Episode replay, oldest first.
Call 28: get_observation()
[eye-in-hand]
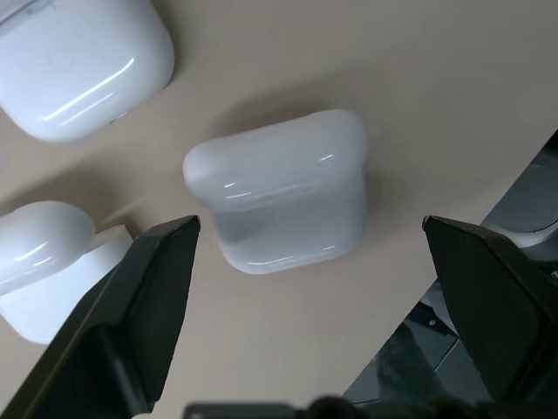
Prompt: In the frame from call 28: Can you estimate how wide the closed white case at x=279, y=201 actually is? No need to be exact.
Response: 5 centimeters

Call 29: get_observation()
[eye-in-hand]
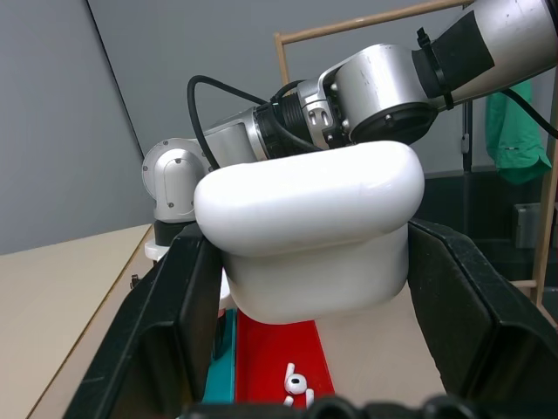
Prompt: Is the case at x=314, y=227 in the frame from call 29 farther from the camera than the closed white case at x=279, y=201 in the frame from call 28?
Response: nope

